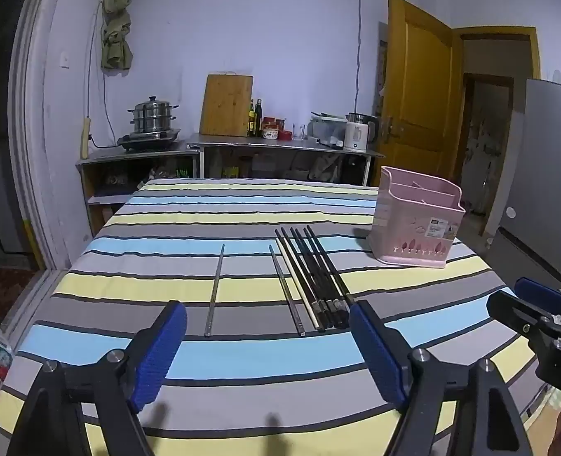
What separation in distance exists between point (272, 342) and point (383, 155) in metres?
1.545

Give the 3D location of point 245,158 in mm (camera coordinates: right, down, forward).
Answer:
(-230, -466, 1654)

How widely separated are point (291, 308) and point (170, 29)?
1.901 m

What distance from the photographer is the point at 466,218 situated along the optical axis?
9.396 feet

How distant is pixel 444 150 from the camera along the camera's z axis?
171.3cm

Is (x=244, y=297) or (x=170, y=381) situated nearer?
(x=170, y=381)

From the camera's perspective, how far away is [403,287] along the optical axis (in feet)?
1.078

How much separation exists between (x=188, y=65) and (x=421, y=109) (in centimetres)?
167.1

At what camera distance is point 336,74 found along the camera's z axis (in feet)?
5.319

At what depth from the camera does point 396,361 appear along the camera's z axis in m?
0.066

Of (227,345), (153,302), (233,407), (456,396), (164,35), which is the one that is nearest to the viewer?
(456,396)

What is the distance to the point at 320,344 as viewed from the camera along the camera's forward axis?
236 millimetres

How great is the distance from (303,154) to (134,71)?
4.489 ft

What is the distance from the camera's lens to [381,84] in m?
1.582

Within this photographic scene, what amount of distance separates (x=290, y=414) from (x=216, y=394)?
64 mm

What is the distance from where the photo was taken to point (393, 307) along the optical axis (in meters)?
0.287

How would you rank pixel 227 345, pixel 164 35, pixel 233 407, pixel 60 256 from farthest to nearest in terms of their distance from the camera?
pixel 164 35 > pixel 60 256 > pixel 227 345 > pixel 233 407

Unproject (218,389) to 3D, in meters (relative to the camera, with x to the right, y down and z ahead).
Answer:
(-0.052, 0.137, 0.180)

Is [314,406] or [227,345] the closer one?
[314,406]

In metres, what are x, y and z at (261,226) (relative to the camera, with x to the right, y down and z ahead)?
(-0.034, -0.003, 0.459)

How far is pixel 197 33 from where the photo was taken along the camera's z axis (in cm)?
128.9

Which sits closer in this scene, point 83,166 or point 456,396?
point 456,396

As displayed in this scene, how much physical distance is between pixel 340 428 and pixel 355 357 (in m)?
0.080
